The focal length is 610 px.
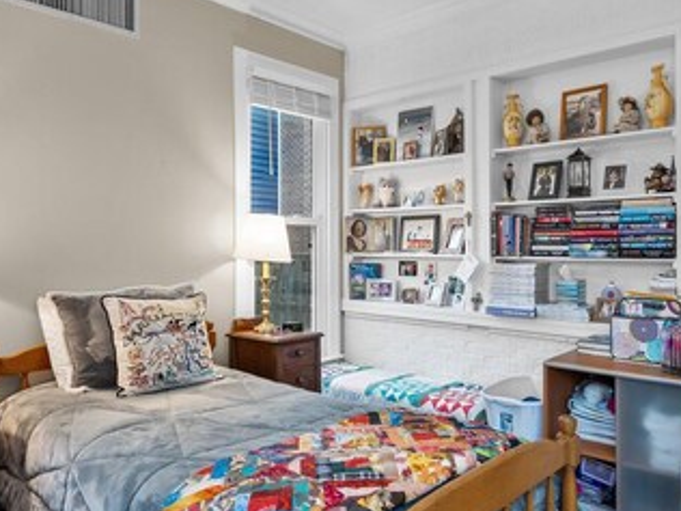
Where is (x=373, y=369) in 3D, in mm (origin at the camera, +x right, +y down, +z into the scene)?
(228, 750, 4066)

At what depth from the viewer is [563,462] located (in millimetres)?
1960

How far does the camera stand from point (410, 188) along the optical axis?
13.5 feet

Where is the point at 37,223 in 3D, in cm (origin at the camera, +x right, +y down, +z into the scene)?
(-138, -15, 285)

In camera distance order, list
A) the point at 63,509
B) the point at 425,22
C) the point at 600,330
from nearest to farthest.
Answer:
the point at 63,509 < the point at 600,330 < the point at 425,22

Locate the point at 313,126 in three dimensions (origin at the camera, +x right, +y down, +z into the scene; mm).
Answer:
(-184, -920, 4283)

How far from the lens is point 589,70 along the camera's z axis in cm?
324

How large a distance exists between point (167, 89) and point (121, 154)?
452mm

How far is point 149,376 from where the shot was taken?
2.60 meters

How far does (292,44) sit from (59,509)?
2.99m

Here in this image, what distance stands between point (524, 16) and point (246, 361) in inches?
97.8

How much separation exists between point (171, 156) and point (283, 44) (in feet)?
3.75

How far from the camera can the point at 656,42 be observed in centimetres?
289

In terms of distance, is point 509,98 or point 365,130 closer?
point 509,98

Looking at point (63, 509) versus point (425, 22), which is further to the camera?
point (425, 22)

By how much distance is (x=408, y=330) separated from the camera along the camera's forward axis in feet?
13.1

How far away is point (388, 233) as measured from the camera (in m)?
4.23

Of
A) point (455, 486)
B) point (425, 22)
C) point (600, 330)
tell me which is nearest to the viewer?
point (455, 486)

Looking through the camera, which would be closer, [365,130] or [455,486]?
[455,486]

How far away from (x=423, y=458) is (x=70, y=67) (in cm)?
244

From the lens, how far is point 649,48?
2.98m

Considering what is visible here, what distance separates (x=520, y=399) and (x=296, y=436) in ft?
5.17

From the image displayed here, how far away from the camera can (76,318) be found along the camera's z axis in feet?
8.84
